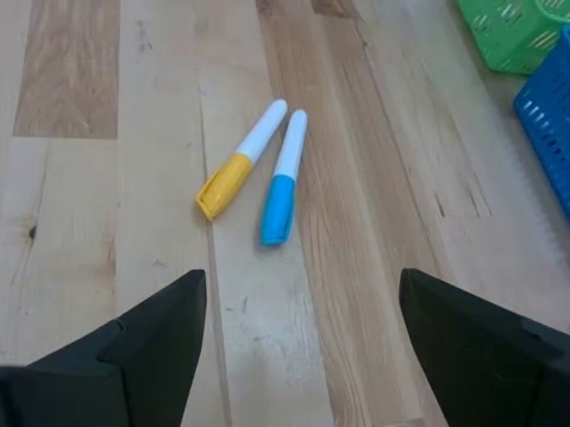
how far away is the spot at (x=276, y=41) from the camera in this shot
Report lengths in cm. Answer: 25.6cm.
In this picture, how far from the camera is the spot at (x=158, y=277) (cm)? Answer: 16.8cm.
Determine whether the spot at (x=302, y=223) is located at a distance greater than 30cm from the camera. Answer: No.
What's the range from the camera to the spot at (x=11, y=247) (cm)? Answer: 15.4cm.
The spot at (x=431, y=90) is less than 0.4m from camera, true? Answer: Yes.
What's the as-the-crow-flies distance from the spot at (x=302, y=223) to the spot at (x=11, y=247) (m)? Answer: 0.132m.
